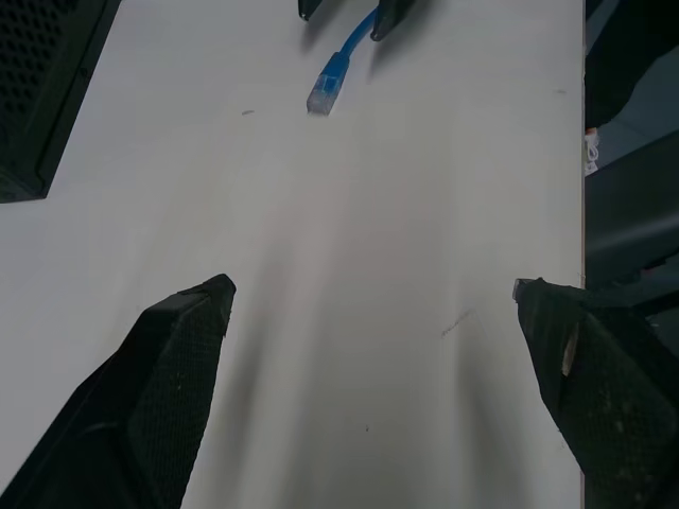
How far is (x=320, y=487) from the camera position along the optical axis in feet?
0.438

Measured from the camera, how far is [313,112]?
0.212 metres

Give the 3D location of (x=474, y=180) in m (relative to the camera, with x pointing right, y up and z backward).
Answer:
(0.058, 0.033, -0.180)

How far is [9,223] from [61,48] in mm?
103

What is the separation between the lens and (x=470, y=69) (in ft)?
0.698

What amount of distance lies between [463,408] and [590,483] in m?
0.068

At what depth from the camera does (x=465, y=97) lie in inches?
8.05

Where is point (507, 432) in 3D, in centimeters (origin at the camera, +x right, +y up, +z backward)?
(5.4, -5.7, -13.4)

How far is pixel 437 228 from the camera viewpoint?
6.76 inches

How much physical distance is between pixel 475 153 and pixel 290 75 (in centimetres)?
10.9

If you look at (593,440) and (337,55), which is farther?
(337,55)

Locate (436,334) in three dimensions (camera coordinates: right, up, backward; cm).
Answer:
(3.5, -2.9, -15.2)

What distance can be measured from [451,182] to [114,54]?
0.753ft

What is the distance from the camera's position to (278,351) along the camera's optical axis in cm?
15.7

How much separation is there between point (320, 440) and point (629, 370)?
0.102 m

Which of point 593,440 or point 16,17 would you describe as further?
point 16,17

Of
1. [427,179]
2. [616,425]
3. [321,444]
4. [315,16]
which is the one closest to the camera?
[616,425]

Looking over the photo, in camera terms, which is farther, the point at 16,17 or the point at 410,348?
the point at 16,17

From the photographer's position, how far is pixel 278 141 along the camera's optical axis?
0.205 meters

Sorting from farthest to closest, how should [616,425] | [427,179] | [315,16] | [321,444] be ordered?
[315,16], [427,179], [321,444], [616,425]

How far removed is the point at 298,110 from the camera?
21.4 cm

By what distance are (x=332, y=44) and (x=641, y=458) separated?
23.5 centimetres

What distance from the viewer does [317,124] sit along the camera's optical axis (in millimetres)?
208
